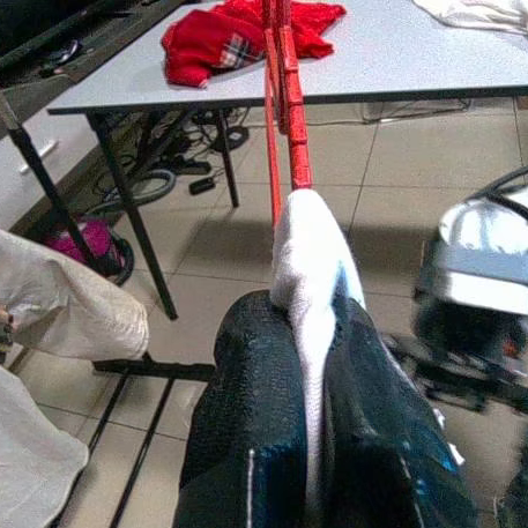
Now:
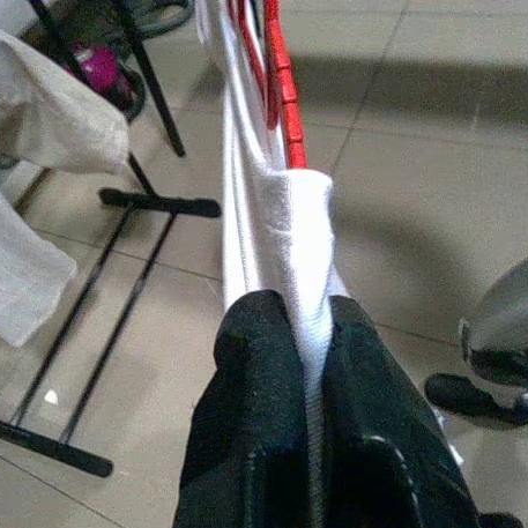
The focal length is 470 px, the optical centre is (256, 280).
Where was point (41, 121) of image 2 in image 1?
[71, 320]
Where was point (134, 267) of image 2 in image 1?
[133, 439]
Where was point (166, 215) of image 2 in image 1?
[164, 381]
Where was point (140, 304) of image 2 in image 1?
[141, 483]
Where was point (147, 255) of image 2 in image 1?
[146, 425]
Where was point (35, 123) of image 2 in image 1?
[65, 322]
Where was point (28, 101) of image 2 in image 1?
[64, 305]
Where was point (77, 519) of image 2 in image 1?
out of view
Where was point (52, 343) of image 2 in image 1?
out of view
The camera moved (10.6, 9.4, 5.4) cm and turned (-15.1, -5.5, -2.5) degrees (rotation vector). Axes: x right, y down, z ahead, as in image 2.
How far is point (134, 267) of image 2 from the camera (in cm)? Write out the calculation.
Same point in image 1: (133, 439)
Lens distortion: small
With the camera's turn undone = (133, 439) rotated by (15.1, 5.5, 2.5) degrees = (181, 304)
Parallax in x = 181 − 134 = 47 px
Pixels from centre = 181 − 256 = -75 px
Depth = (focal length × move right − pixels from centre × move ahead) / parallax = (470 × 10.6 − (-75) × 5.4) / 47 = (4982 − (-405)) / 47 = 5387 / 47 = 114.6 cm
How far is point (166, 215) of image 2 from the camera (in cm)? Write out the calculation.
Same point in image 1: (164, 381)
Lens distortion: small
With the camera's turn undone = (164, 381) rotated by (15.1, 5.5, 2.5) degrees = (210, 252)
Parallax in x = 210 − 166 = 44 px
Pixels from centre = 210 − 256 = -46 px
Depth = (focal length × move right − pixels from centre × move ahead) / parallax = (470 × 10.6 − (-46) × 5.4) / 44 = (4982 − (-248.4)) / 44 = 5230.4 / 44 = 118.9 cm
